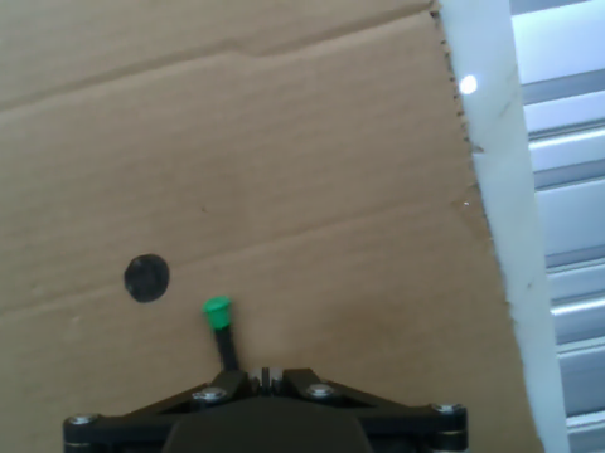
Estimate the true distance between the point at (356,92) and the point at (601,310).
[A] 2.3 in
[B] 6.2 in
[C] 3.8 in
B
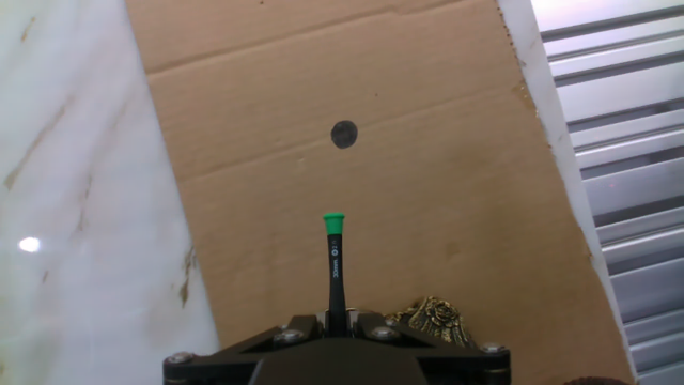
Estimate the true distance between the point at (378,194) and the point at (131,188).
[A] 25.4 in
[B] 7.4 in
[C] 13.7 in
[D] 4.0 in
B
